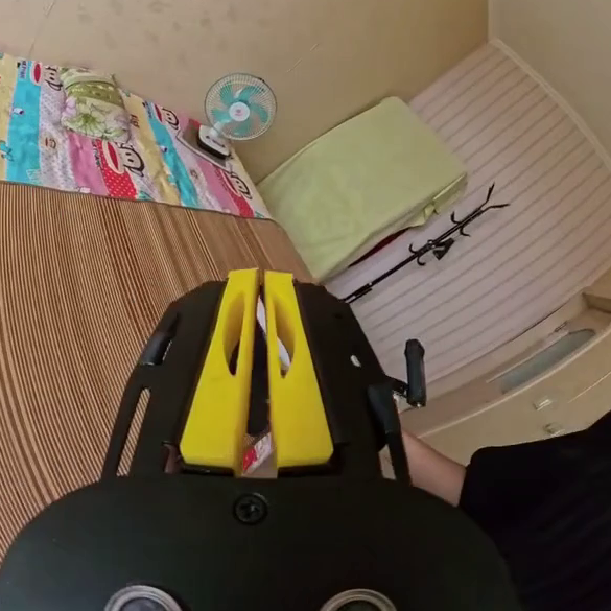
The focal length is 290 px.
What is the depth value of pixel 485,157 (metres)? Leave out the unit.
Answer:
2.101
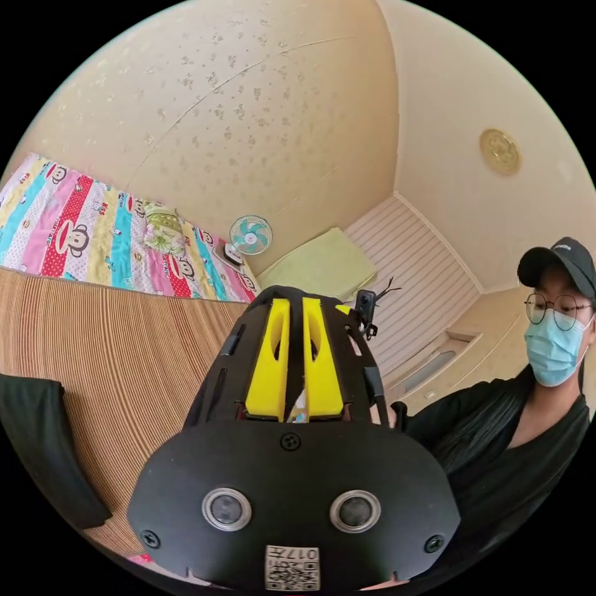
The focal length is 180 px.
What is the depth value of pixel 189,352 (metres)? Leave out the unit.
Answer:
0.654
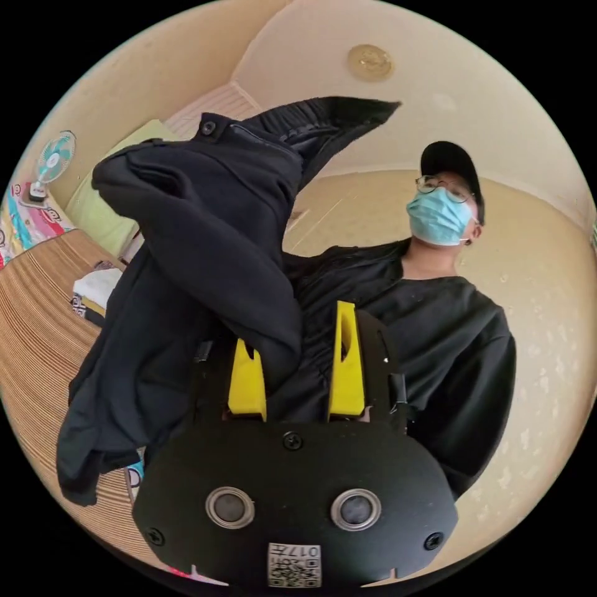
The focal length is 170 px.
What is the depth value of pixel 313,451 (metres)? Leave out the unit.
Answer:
0.043
